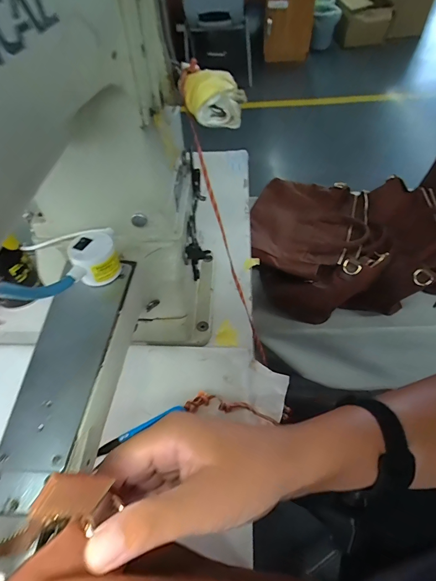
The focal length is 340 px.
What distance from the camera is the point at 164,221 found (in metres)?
0.313

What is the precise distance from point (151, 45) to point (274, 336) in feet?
1.792

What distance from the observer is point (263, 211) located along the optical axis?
0.782 metres

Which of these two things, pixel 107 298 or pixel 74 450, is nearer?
pixel 74 450

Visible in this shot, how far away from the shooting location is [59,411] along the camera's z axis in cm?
22.4

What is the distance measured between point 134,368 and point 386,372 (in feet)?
2.121

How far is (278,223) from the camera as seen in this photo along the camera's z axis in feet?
2.524

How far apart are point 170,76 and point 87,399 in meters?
0.248

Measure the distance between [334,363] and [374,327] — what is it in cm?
13.5

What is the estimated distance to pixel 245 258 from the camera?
1.728 feet

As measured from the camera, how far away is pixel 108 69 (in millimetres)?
208

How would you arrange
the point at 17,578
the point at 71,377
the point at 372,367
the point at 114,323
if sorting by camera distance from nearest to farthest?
the point at 17,578
the point at 71,377
the point at 114,323
the point at 372,367

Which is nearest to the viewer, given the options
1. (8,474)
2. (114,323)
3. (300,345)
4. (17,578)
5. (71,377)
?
(17,578)

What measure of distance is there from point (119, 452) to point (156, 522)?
0.180 feet

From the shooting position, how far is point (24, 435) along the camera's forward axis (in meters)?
0.214

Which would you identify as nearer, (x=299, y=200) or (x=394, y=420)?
(x=394, y=420)

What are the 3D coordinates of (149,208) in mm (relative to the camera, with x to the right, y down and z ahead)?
(-61, -72, 304)

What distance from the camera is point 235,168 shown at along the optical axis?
2.343 ft

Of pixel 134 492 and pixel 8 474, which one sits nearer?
pixel 8 474

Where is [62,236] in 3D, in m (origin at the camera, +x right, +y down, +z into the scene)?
(-0.146, -0.051, 0.323)

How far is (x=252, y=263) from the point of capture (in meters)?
0.522

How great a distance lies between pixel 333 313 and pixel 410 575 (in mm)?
403

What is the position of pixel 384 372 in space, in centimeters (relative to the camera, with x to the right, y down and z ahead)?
(38.8, 19.0, 79.6)
